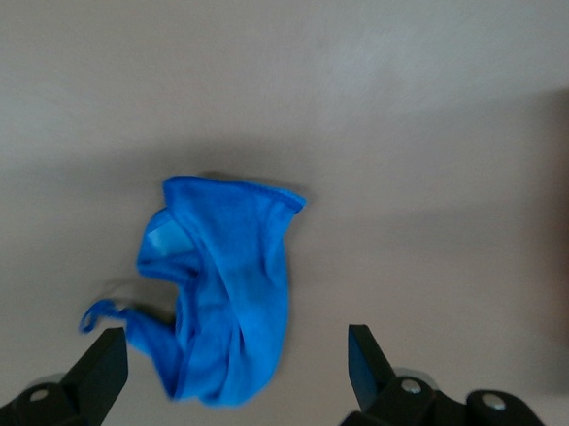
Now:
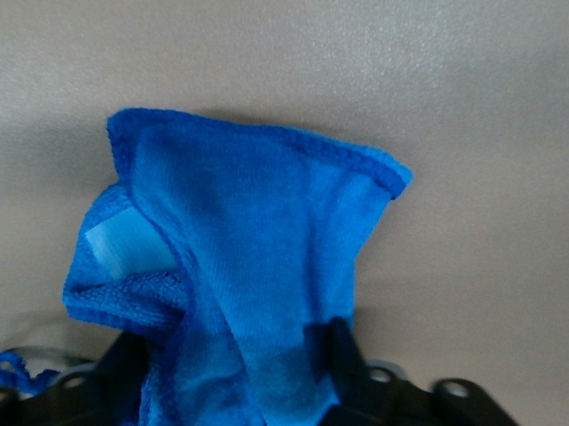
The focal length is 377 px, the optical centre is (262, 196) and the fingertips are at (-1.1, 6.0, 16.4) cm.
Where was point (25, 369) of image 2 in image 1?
[115, 307]
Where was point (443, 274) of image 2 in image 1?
[329, 248]
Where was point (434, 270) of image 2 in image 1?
[324, 246]
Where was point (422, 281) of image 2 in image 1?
[319, 252]
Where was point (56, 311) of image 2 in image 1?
[128, 278]
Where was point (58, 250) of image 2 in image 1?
[130, 245]
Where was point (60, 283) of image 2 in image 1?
[132, 262]
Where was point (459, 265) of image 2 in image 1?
[337, 243]
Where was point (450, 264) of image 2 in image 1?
[332, 243]
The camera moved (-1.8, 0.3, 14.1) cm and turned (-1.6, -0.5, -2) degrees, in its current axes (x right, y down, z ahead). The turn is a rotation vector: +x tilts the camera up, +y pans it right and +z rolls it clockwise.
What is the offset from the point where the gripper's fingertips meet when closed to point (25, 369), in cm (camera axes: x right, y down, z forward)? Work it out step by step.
In image 1: (115, 307)
Lens distortion: small
With the camera's turn undone = (115, 307) rotated by (1.6, 0.5, 2) degrees = (116, 290)
Disparity in x = 116 - 25 = 91 px
Pixels from centre = 116 - 262 = -146 px
Depth = (focal length · move right - pixels from centre · move ahead) / disparity = (377 · (-1.8) - (-146) · 14.1) / 91 = (-678.6 - (-2058.6)) / 91 = 1380 / 91 = 15.2 cm
Right of the camera ≈ -9.7 cm
Down from the camera ≈ 7.1 cm
From the fingertips = (right, down, depth) - fingertips = (-9.7, 7.1, 15.2) - (-1.1, 6.0, 16.4) = (-8.6, 1.1, -1.2) cm
Would closing now pinch that exact spot? no
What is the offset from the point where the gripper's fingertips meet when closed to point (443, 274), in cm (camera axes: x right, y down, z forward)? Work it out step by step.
In image 1: (329, 248)
Lens distortion: small
With the camera's turn undone = (329, 248) rotated by (1.6, 0.5, 2) degrees = (330, 240)
Disparity in x = 330 - 443 = -113 px
Pixels from centre = 330 - 262 = 68 px
Depth = (focal length · move right - pixels from centre · move ahead) / disparity = (377 · (-1.8) - 68 · 14.1) / (-113) = (-678.6 - 958.8) / (-113) = -1637.4 / (-113) = 14.5 cm
Right of the camera = (x - centre x) · depth / focal length = (443 - 262) · 14.5 / 377 = 7.0 cm
Down from the camera = (y - centre y) · depth / focal length = (274 - 196) · 14.5 / 377 = 3.0 cm
From the fingertips = (right, down, depth) - fingertips = (7.0, 3.0, 14.5) - (-1.1, 6.0, 16.4) = (8.1, -3.0, -1.9) cm
Would closing now pinch that exact spot? no
